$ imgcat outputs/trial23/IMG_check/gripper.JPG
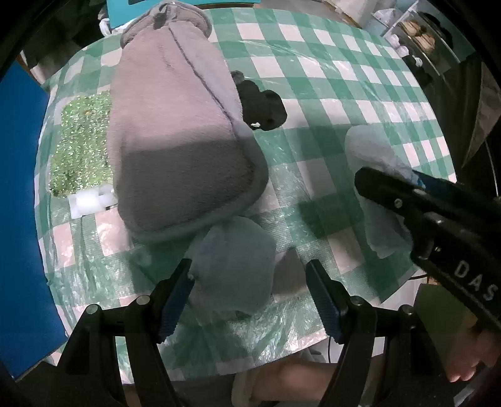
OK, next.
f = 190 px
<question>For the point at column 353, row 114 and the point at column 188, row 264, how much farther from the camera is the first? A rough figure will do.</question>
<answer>8 cm</answer>
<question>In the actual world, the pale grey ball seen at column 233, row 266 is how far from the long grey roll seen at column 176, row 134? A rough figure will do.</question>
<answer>8 cm</answer>
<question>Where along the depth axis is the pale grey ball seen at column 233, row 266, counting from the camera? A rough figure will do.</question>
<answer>12 cm</answer>
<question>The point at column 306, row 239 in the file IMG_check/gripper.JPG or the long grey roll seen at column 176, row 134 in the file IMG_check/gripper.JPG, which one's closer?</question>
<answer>The long grey roll seen at column 176, row 134 in the file IMG_check/gripper.JPG</answer>
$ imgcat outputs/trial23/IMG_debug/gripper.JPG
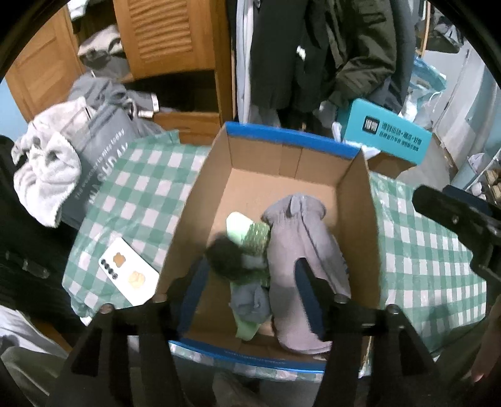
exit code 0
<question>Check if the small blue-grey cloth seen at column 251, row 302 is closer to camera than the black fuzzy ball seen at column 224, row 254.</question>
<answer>Yes</answer>
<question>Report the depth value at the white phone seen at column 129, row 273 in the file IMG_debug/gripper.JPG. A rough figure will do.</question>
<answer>27 cm</answer>
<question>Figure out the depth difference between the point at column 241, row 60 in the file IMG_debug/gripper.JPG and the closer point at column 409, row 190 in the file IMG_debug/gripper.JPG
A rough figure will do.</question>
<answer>14 cm</answer>
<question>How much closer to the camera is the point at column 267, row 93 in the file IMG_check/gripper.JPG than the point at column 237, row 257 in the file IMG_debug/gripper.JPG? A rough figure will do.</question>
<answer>13 cm</answer>
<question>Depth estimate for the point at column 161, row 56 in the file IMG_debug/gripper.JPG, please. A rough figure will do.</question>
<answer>48 cm</answer>
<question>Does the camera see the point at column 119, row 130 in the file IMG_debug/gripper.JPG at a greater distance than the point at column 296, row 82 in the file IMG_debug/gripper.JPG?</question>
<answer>No</answer>
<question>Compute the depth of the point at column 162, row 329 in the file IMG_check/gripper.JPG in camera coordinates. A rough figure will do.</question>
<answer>6 cm</answer>
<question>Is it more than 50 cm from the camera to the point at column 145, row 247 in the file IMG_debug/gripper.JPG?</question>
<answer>No</answer>
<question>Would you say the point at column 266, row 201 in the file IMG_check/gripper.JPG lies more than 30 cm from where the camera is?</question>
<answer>No</answer>
